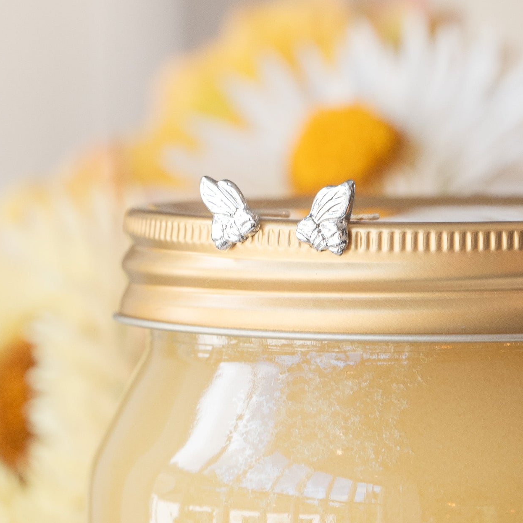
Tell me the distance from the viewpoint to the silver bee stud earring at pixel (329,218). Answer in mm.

Roughly 155 mm.

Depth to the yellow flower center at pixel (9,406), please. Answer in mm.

Roughly 230 mm.

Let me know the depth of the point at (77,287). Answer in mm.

Roughly 230 mm.

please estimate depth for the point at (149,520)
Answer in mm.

Roughly 164 mm.

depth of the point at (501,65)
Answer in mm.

Roughly 252 mm.

